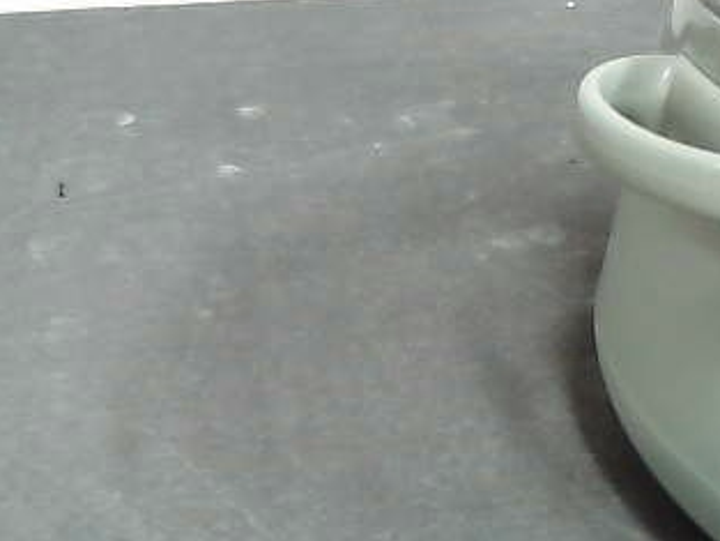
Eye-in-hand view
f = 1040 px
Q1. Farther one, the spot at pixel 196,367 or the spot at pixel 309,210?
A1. spot at pixel 309,210

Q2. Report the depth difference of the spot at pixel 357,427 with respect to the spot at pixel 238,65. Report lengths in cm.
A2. -29

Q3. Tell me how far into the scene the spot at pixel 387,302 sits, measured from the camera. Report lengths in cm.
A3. 39

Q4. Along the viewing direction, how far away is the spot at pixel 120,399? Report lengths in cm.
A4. 34

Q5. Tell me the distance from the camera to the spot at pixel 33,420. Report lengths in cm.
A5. 32

